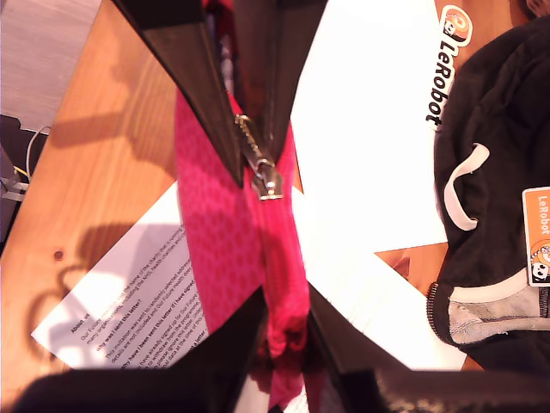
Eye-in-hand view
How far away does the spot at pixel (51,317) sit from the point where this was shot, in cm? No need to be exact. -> 26 cm
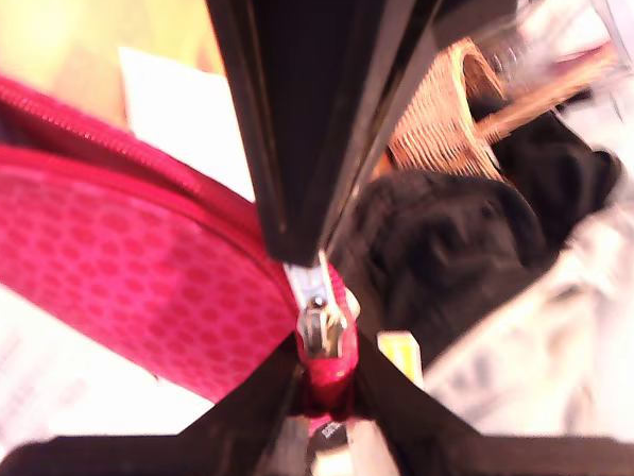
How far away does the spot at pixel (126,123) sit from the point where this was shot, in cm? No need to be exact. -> 35 cm
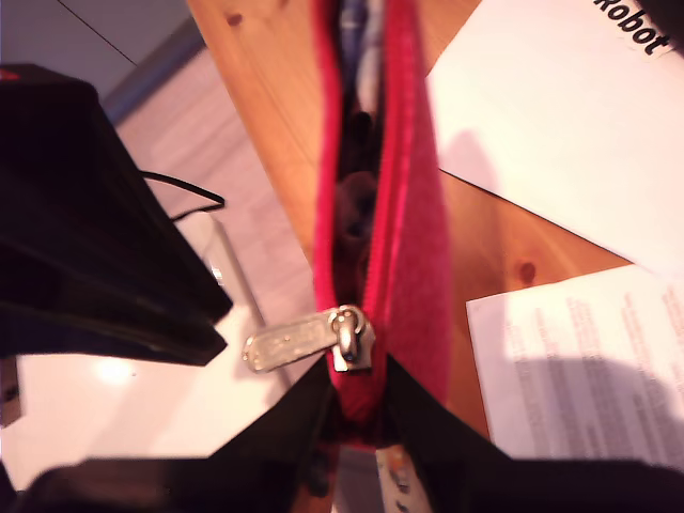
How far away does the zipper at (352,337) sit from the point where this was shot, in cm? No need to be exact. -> 10 cm
